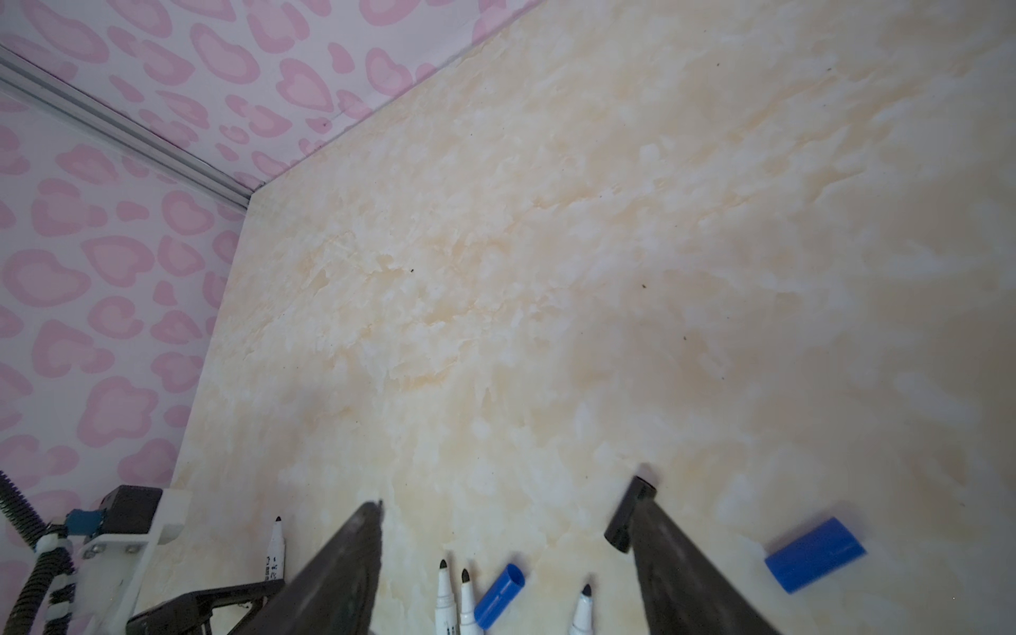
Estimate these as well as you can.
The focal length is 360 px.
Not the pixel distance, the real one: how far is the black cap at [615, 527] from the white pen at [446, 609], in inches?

4.8 inches

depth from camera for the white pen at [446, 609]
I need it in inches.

8.7 inches

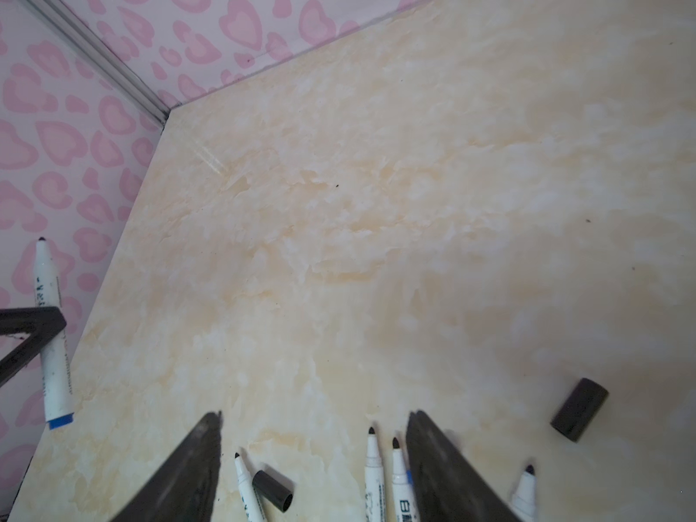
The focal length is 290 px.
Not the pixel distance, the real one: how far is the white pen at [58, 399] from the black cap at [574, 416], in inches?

12.5 inches

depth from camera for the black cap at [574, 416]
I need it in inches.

6.8 inches

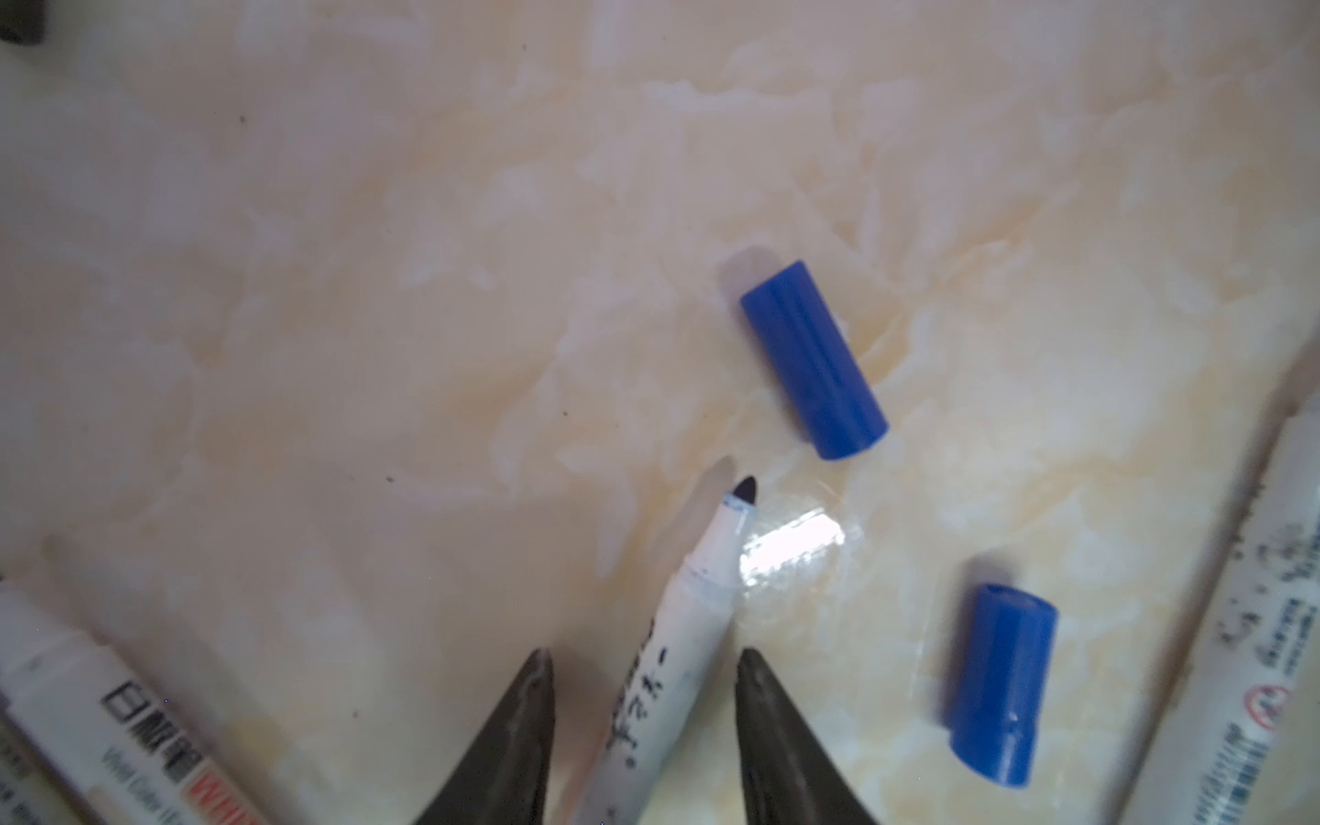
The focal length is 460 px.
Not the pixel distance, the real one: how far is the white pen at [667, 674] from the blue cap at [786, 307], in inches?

2.7 inches

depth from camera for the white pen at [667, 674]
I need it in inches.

3.4 inches

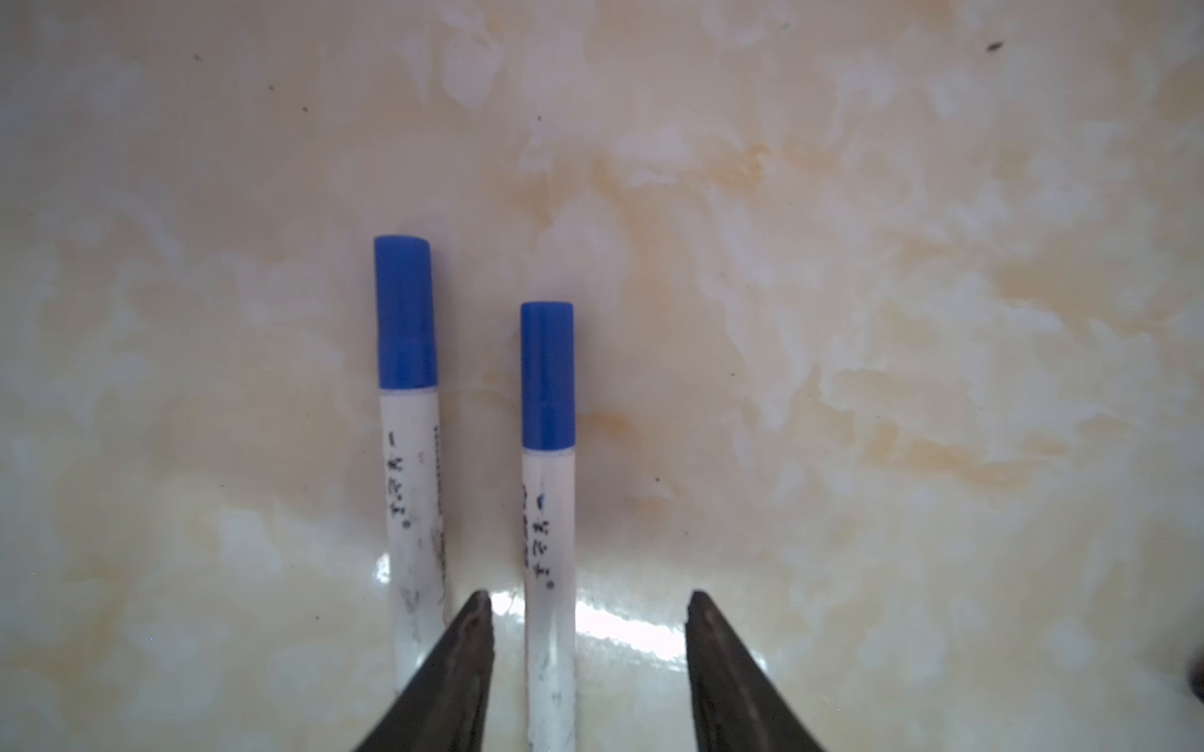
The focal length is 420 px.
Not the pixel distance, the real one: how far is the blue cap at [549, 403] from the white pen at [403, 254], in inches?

1.9 inches

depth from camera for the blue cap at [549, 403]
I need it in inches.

4.1 inches

